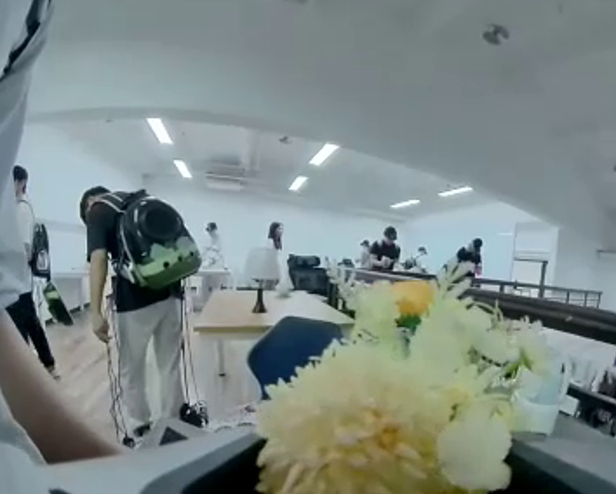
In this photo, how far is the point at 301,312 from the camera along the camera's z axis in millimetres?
1527

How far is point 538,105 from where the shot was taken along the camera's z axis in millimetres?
2420

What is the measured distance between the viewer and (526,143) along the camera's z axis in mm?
2656

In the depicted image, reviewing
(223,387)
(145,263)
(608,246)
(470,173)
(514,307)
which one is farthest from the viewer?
(608,246)

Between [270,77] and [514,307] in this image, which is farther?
[270,77]

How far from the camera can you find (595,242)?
339.3 cm

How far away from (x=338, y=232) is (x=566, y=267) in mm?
5002

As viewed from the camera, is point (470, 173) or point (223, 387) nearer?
point (223, 387)

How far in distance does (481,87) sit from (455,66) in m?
0.41

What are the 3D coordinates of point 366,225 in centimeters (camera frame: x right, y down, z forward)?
(137.2, -54.6, 626.3)

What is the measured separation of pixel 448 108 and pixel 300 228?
175.64 inches

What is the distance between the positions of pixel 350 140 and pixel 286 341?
74.32 inches

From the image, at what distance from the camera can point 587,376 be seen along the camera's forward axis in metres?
3.37

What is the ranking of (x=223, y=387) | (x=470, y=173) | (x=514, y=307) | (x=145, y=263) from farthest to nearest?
(x=470, y=173) → (x=223, y=387) → (x=145, y=263) → (x=514, y=307)

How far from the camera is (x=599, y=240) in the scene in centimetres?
338.3

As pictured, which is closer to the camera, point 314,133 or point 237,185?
point 314,133

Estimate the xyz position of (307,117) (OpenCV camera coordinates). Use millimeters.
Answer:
(-40, -1085, 2204)

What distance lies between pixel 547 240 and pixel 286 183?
580.6 cm

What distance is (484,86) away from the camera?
242.3 cm

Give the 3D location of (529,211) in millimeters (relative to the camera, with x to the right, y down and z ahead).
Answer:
(3088, -666, 2944)

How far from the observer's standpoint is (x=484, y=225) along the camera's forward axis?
15.588ft

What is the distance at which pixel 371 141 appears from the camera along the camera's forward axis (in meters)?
2.34

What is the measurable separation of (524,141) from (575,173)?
1.52 metres
